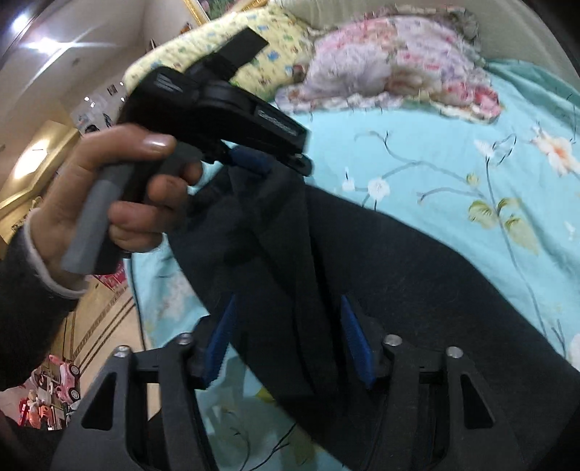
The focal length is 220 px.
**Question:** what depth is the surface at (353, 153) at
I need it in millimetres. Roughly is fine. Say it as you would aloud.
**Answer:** two hundred seventy-one millimetres

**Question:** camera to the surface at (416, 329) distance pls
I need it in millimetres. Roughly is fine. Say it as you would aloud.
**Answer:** one hundred ten millimetres

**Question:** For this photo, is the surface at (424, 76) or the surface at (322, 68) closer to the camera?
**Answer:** the surface at (424, 76)

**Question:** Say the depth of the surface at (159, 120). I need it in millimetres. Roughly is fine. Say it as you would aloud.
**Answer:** ninety-eight millimetres

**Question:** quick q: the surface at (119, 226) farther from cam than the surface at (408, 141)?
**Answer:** no

